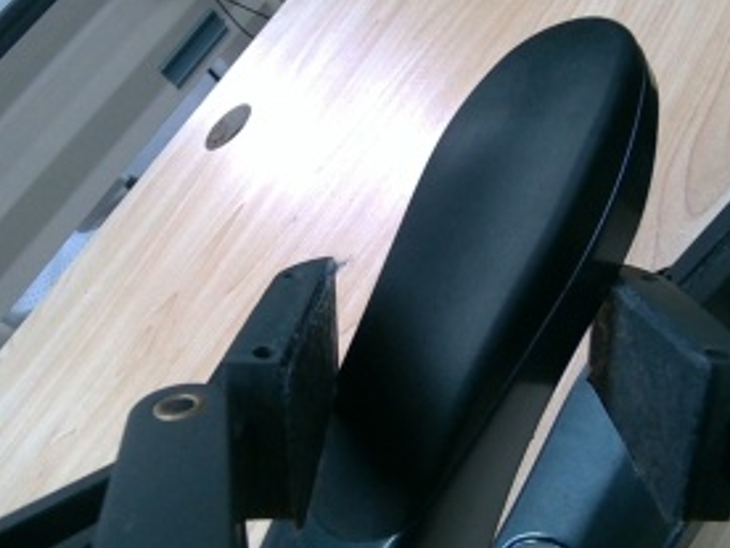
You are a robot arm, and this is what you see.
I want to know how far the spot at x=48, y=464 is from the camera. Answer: 354 mm or so.
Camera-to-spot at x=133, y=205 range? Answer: Around 504 mm.
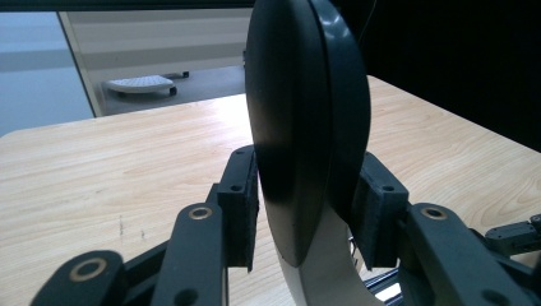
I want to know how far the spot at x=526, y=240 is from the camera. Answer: 261 mm or so.
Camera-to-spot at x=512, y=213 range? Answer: Around 356 mm.
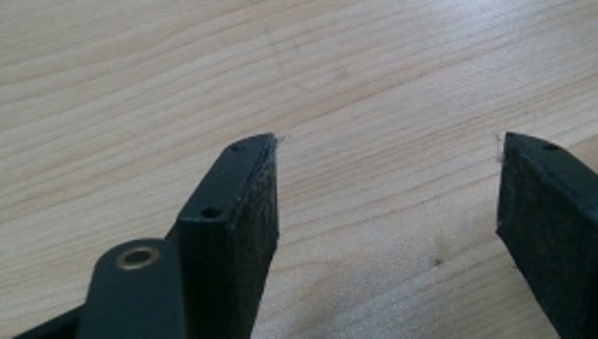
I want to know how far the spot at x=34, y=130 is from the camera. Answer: 193 mm or so.
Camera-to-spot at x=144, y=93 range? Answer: Around 195 mm.
